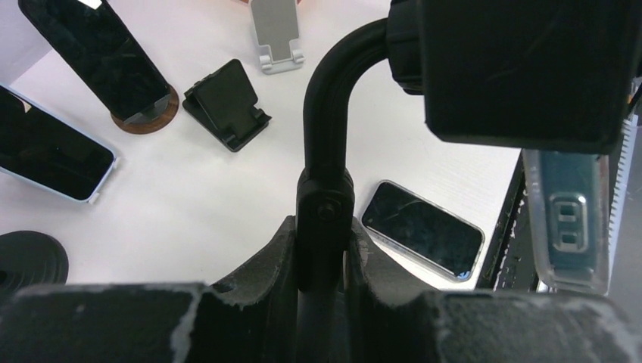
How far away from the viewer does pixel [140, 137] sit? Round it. Approximately 18 inches.
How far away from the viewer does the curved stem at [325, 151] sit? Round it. Approximately 4 inches.
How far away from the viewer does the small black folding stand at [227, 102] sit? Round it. Approximately 16 inches.
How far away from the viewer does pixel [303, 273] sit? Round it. Approximately 5 inches.
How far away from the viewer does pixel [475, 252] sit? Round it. Approximately 16 inches.
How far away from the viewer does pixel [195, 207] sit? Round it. Approximately 16 inches.
